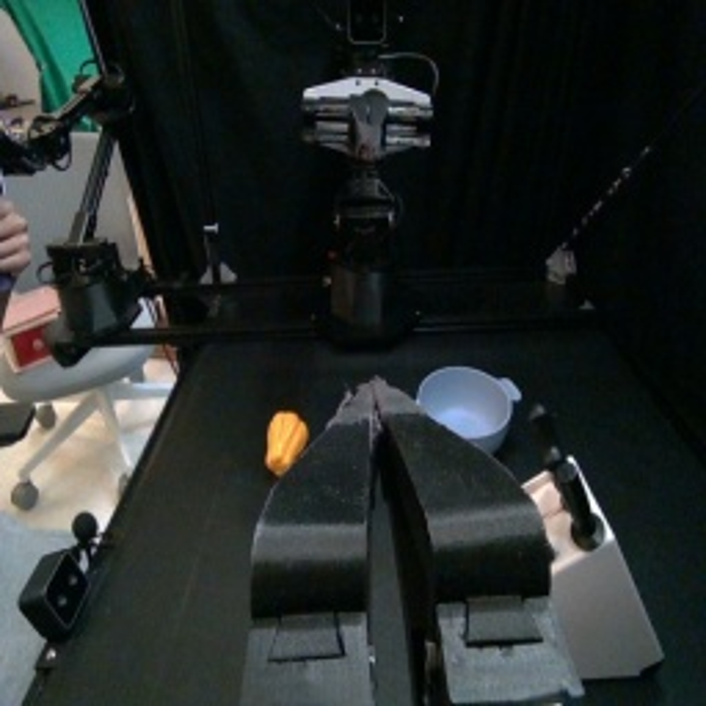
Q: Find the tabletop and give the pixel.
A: (235, 525)
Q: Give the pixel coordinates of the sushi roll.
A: The camera can't see the sushi roll from here.
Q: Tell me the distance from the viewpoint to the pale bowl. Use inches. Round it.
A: 24 inches.
